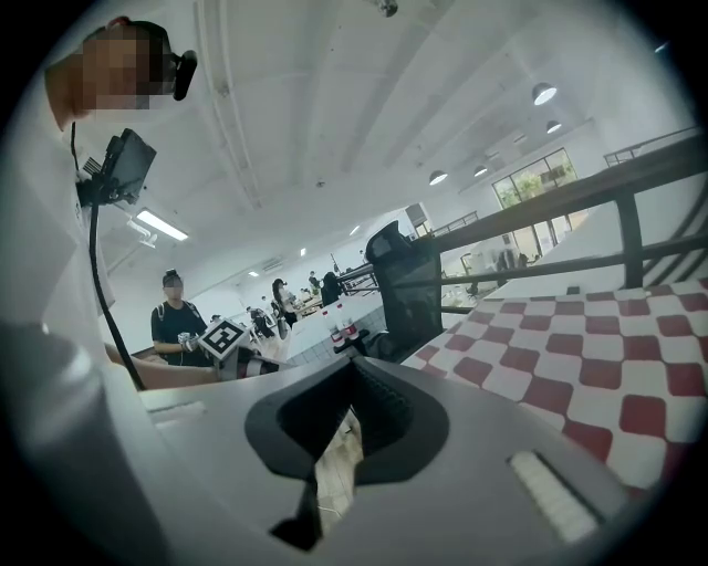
I want to know how far pixel [229, 234] is from the camera.
A) 4.1 ft
B) 7.3 ft
C) 12.9 ft
D) 2.4 ft
C

How far off is pixel [295, 341] from whoever took this picture?
A) 2.1 ft
B) 4.2 ft
C) 3.0 ft
B

Do you think pixel [356, 339] or pixel [479, 237] is closer to the camera?
A) pixel [479, 237]
B) pixel [356, 339]
A

Estimate depth: pixel [198, 260].
A) 13.0 ft
B) 7.2 ft
C) 4.0 ft
A

